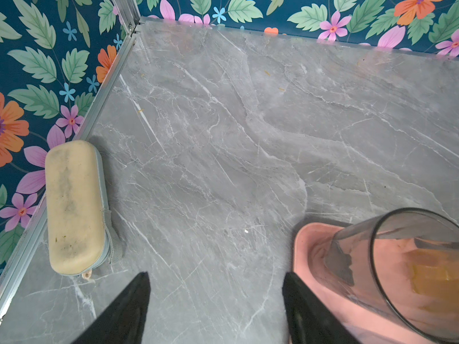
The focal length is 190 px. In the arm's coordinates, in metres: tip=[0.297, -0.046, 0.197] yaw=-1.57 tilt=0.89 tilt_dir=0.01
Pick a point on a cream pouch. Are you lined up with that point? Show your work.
Cream pouch: pixel (74, 205)
Where the gripper would land if it went straight down: (217, 273)
Gap right in the picture ≈ -0.189 m
Gap up in the picture ≈ 0.080 m
Picture right, in the arm's axes = (cos(yaw), sin(yaw)) = (cos(-1.57), sin(-1.57)) = (0.001, -1.000)
Picture up, in the arm's axes = (-sin(yaw), cos(yaw)) = (1.000, 0.001)
Move = gap right × picture right + gap up × picture up = -0.189 × (0.001, -1.000) + 0.080 × (1.000, 0.001) = (0.080, 0.189) m
New position = tip + move = (0.297, -0.046) + (0.080, 0.189) = (0.377, 0.143) m
Distance to move = √(0.080² + 0.189²) = 0.205 m
Lined up (within 0.02 m)? 0.205 ≥ 0.02, so no
